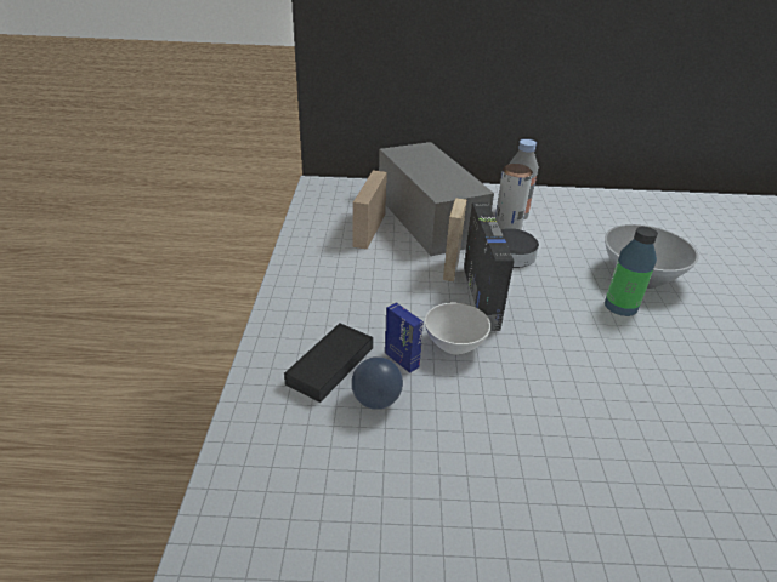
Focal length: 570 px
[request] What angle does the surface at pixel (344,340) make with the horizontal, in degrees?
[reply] ~0 deg
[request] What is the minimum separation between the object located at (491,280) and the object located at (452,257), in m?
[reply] ~0.01 meters
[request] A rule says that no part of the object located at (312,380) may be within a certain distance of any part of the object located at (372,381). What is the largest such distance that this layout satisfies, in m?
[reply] ~0.03 meters
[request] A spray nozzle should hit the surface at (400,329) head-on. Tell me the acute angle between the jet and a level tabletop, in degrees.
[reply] ~0 deg
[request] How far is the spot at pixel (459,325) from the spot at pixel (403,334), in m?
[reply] ~0.12 meters
